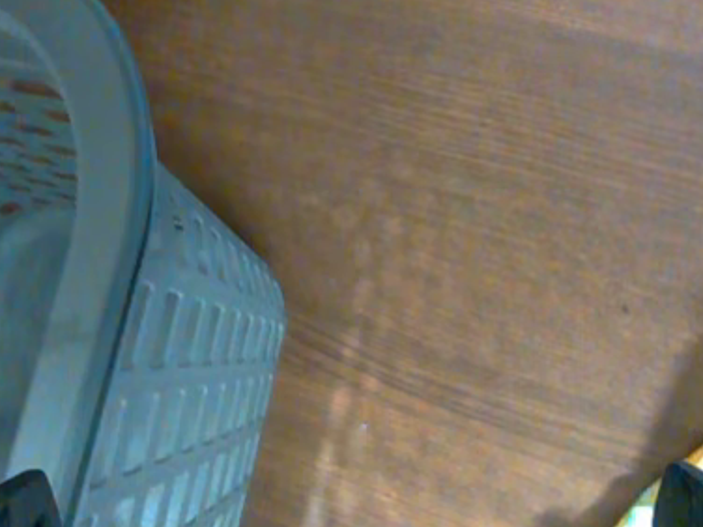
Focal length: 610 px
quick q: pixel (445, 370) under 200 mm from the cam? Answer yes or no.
no
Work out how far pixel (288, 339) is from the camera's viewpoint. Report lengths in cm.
41.8 cm
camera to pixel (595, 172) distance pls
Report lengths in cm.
39.4 cm
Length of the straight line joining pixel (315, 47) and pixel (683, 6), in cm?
25.1 cm
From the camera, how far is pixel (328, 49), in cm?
45.0 cm
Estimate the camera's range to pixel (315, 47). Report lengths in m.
0.452 m
